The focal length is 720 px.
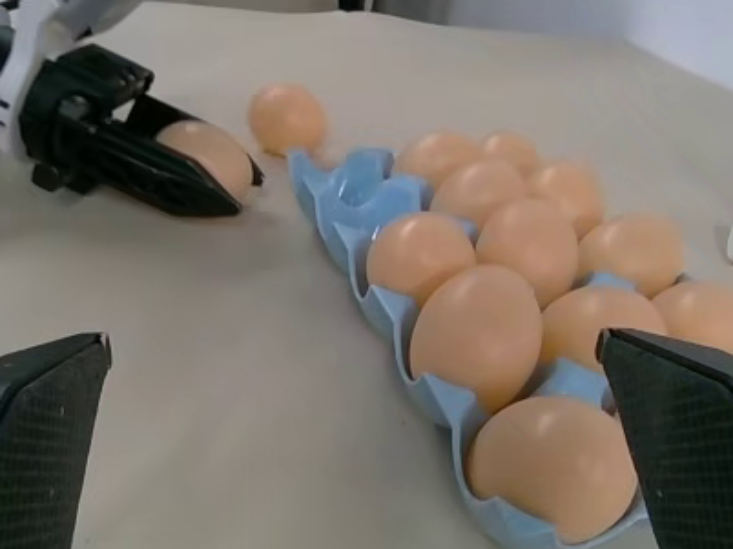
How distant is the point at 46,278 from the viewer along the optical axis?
0.28m

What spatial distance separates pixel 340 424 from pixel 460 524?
52mm

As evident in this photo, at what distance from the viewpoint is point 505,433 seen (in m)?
0.20

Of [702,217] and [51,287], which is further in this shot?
[702,217]

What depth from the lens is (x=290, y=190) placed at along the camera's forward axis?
38.8 cm

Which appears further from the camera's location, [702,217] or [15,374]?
[702,217]

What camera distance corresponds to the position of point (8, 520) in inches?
2.63

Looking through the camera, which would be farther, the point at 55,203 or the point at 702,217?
the point at 702,217

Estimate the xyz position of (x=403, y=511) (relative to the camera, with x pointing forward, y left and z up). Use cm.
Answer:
(21.4, -1.1, -7.1)

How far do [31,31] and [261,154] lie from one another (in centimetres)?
14.7

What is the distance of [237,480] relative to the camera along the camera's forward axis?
210 mm

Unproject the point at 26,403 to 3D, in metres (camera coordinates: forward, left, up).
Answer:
(0.073, 0.036, -0.013)

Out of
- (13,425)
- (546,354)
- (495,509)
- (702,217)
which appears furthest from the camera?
(702,217)

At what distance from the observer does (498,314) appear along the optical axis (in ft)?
0.77

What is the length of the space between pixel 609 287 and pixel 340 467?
0.12 meters

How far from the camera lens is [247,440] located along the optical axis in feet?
0.74

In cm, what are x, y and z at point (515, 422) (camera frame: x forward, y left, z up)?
(20.3, -4.1, -4.1)

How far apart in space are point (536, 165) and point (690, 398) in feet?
1.01

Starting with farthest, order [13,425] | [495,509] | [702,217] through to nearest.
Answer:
[702,217] > [495,509] > [13,425]

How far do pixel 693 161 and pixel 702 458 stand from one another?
1.803ft

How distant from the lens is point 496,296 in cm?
23.9

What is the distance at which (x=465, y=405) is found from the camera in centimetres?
21.3

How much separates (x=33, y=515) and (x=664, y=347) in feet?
0.25
